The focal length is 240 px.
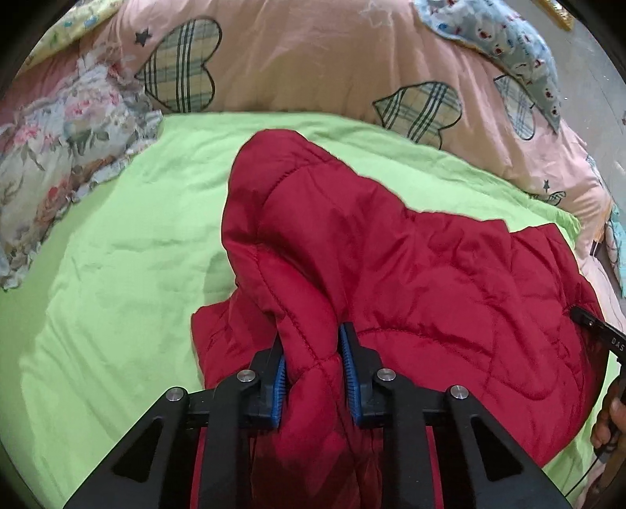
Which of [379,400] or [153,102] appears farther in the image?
[153,102]

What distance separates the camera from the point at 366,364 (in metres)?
0.082

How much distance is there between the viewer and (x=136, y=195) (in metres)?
0.280

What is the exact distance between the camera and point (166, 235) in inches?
10.09

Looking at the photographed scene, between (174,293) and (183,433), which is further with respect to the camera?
(174,293)

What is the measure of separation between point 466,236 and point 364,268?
111mm

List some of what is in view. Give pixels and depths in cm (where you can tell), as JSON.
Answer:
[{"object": "green sheet", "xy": [117, 274], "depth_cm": 21.3}, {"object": "flowered pillow", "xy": [51, 156]}, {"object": "red quilted jacket", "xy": [391, 274], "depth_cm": 14.1}]

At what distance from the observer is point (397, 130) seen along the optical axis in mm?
424

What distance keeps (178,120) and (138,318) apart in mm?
373

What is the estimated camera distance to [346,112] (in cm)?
39.7

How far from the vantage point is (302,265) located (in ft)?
0.376

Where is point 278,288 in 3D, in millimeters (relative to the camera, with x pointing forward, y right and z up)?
(104, -16, -10)

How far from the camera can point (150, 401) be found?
6.05 inches

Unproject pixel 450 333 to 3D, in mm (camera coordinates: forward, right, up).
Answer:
(123, 80, -41)

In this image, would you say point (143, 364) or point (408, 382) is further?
point (143, 364)

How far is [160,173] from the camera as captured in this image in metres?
0.307

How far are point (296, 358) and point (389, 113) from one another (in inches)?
18.79

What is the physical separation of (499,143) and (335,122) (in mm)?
412
